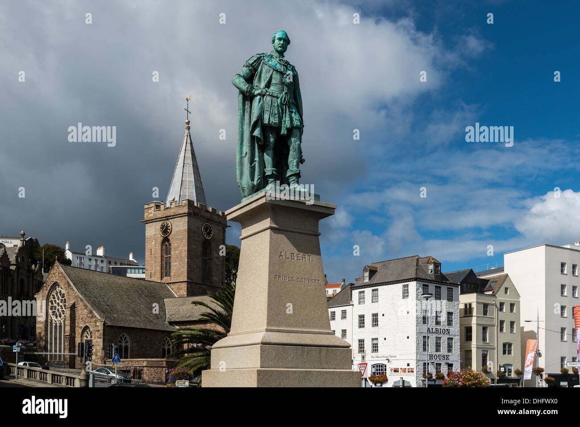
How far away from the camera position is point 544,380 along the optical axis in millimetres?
62219

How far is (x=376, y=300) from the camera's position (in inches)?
2434

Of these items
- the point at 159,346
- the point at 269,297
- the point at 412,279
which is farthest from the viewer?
the point at 159,346

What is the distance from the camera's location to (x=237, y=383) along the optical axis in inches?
366

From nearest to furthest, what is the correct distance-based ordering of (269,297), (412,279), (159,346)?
(269,297) → (412,279) → (159,346)

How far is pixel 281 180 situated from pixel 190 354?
18743mm

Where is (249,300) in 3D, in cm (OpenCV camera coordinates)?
(-66, 141, 1020)

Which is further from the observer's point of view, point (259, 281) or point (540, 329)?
point (540, 329)

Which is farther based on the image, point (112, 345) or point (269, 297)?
point (112, 345)

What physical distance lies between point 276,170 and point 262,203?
4.07 feet

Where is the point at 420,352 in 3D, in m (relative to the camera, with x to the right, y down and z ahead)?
(11.89, 12.65, 57.19)

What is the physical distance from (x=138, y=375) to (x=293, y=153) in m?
49.9

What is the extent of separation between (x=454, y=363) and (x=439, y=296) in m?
6.37

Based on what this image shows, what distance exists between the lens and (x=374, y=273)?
63.7 meters

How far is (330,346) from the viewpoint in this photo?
9.70 meters

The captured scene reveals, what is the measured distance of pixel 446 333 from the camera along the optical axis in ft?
194

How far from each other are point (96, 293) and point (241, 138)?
62.2m

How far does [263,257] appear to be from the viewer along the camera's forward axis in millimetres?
10055

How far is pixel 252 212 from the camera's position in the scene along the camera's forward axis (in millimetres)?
10516

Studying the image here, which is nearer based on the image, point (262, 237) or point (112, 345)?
point (262, 237)

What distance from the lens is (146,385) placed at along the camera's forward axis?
39.7 metres

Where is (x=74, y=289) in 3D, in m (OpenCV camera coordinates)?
(-22.92, 8.12, 66.81)

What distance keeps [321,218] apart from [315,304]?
147 centimetres
